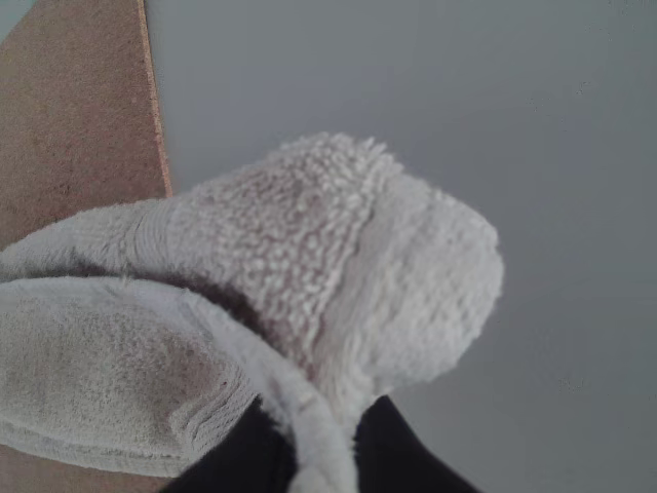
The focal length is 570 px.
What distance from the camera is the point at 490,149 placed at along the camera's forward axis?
13.9cm

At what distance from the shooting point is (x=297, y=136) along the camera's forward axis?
0.162 m

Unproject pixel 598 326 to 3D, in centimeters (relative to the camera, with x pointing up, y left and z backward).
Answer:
(-1.7, -6.6, -12.7)

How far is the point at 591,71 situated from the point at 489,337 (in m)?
0.075

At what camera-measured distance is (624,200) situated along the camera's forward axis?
0.122 meters

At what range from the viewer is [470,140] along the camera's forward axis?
0.141 meters

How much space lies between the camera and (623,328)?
0.405ft

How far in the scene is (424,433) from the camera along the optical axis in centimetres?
14.7

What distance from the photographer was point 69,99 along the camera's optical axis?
0.213m

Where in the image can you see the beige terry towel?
(257, 216)

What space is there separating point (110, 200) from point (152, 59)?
56 mm

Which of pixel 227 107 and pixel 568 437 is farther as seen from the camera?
pixel 227 107

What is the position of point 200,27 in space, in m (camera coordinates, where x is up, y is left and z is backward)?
(0.082, 0.048, -0.179)

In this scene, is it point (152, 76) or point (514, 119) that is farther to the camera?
point (152, 76)

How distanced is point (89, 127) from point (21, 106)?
77 mm

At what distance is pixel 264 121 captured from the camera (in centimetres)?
16.7

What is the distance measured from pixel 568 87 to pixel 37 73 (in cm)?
23.8

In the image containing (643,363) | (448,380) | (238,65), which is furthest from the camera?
(238,65)
